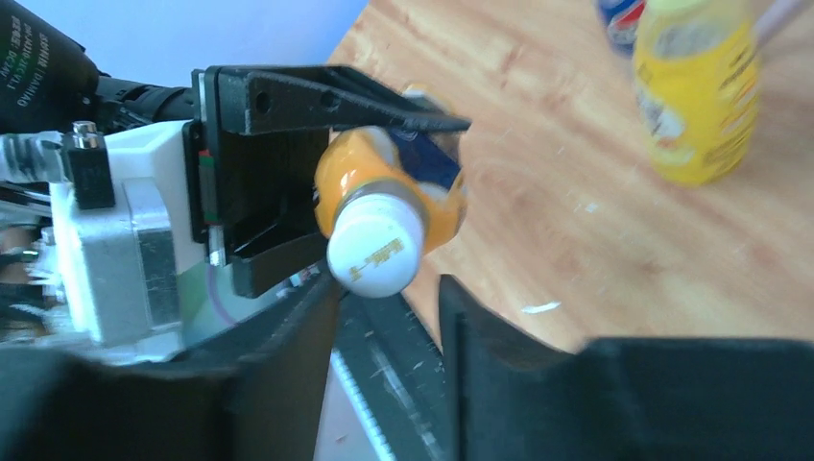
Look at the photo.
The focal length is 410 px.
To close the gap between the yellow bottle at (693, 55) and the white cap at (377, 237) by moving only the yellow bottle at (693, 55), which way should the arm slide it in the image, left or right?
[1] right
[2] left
[2] left
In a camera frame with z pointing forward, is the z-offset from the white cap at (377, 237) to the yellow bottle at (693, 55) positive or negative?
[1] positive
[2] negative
[1] positive
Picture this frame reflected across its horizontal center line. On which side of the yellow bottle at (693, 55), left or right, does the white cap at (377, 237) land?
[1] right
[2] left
[2] left
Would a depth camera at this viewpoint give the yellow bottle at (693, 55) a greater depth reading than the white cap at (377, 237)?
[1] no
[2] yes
[2] yes
